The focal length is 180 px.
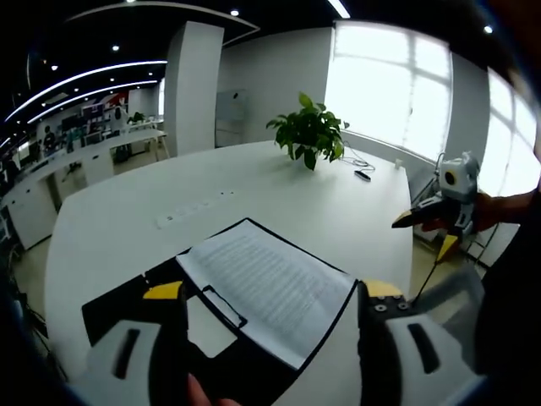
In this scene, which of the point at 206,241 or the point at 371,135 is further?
the point at 371,135

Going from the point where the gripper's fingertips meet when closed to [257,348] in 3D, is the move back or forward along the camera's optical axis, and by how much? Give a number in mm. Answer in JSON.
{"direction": "forward", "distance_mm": 76}

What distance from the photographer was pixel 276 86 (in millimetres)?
2410

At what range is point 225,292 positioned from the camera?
26.9 cm

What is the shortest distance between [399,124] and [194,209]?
7.861 feet

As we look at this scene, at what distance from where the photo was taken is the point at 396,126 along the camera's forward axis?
5.559 ft

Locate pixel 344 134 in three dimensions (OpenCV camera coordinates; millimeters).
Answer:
(964, -926, 2122)

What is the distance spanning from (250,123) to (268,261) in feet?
10.038

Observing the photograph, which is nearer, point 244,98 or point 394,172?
point 394,172

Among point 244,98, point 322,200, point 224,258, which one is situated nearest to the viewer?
point 224,258

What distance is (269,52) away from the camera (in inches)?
87.29

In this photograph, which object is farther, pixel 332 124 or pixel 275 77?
pixel 275 77

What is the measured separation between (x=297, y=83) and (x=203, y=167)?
2279mm

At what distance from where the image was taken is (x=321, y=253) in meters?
0.386

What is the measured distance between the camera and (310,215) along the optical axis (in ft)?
1.705

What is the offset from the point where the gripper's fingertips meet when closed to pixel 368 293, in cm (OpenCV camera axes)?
(5.1, -0.7, -3.5)

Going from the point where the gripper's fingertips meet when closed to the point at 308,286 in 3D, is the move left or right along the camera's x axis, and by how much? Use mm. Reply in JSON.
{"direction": "right", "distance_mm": 63}

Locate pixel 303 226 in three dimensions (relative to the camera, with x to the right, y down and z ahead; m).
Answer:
(0.082, 0.062, 0.471)

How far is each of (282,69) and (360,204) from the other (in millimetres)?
2672

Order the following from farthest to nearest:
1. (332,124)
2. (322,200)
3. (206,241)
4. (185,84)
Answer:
(185,84) → (332,124) → (322,200) → (206,241)

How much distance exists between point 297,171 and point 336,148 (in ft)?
0.810

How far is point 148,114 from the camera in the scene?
4.976 m

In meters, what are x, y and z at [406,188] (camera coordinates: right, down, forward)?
(0.829, -0.093, 0.874)

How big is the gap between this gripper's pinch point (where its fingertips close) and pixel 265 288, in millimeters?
193

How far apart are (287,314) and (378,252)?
0.973ft

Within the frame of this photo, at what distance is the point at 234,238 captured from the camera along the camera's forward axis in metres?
0.393

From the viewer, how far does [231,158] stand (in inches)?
37.35
